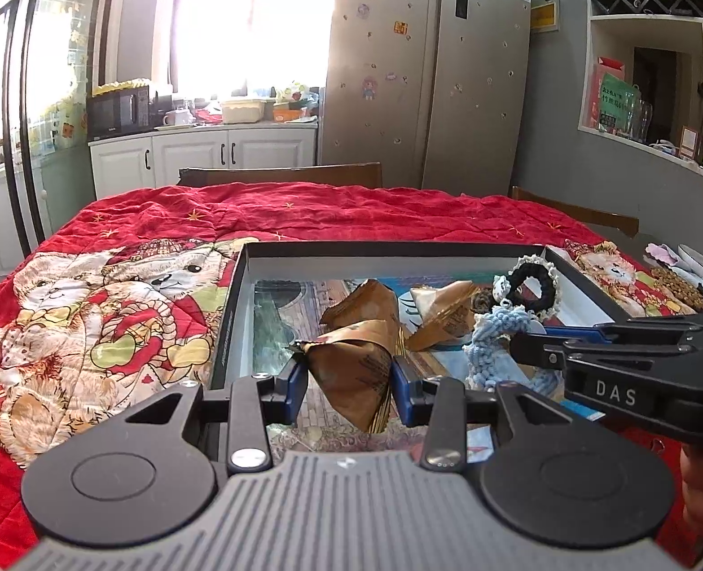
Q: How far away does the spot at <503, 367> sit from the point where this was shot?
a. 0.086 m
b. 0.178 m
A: b.
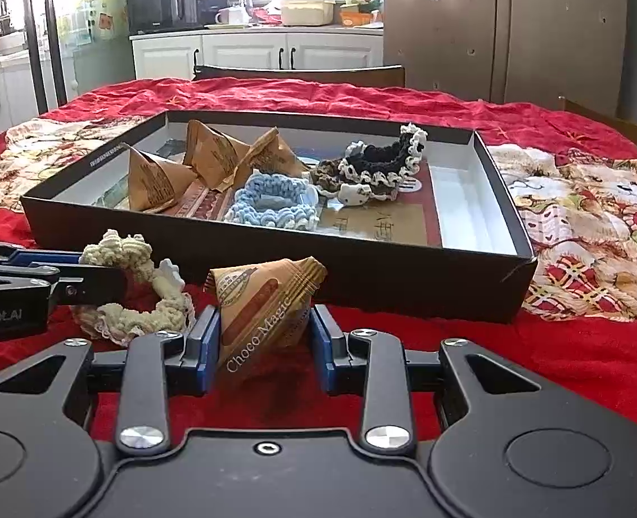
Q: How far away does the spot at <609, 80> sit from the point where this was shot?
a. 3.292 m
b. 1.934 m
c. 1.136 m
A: c.
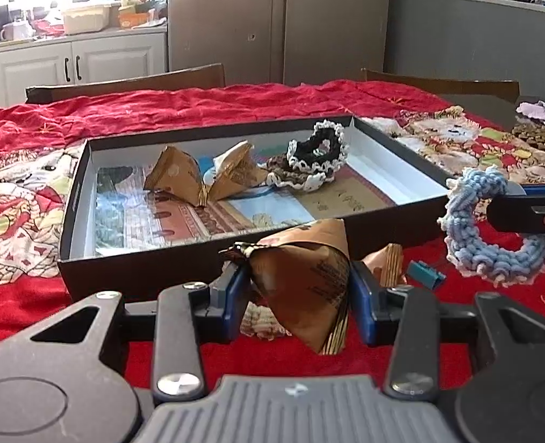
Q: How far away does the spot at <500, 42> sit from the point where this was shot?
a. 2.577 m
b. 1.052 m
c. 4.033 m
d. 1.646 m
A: b.
